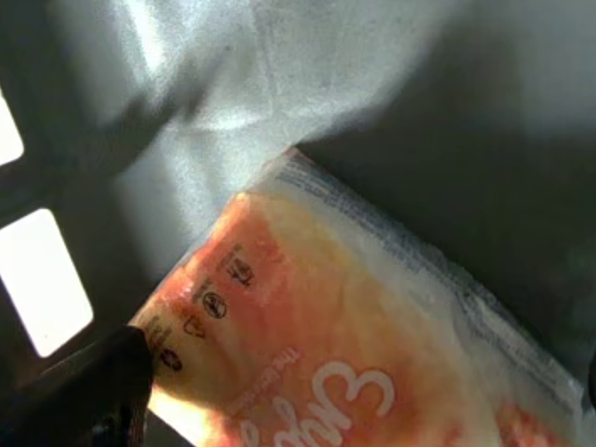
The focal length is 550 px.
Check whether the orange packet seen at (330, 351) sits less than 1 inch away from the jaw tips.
yes
